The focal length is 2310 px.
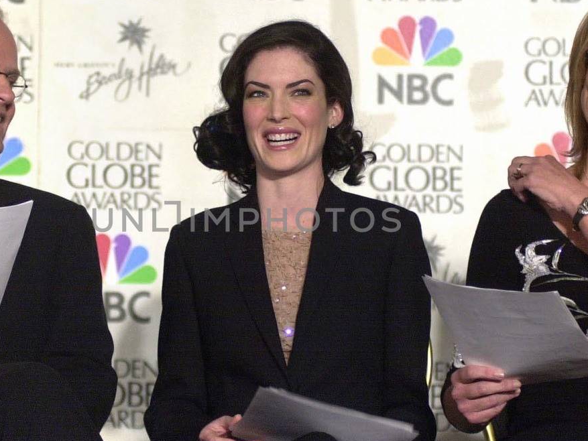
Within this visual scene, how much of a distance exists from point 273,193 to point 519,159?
66 centimetres

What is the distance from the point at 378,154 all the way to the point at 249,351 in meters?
2.49

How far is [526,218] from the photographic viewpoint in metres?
5.17

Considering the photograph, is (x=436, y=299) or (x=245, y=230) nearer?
(x=436, y=299)

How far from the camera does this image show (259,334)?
5.13 meters

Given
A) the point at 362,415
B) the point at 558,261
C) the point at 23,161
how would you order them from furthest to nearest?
the point at 23,161 → the point at 558,261 → the point at 362,415

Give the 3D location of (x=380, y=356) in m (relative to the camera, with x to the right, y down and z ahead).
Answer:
(0.19, 0.30, 5.15)

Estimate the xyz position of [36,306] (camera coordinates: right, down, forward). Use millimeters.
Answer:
(-581, 194, 5212)

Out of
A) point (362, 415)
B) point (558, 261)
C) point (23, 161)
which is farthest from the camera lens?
point (23, 161)

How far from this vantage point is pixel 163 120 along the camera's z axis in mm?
7531

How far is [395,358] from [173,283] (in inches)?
23.8

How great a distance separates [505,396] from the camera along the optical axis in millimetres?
4604

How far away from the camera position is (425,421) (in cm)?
501

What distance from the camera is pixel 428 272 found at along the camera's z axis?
211 inches

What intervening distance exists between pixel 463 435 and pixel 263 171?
2104 mm

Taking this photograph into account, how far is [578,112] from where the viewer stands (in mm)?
5339

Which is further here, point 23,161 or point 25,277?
point 23,161

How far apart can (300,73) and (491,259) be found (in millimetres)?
700

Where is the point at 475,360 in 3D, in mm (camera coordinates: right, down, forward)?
(357, 277, 4576)

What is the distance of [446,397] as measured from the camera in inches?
195

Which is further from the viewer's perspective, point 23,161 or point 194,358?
point 23,161

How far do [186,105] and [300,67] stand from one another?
199cm

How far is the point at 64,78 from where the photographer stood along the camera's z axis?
7508 mm
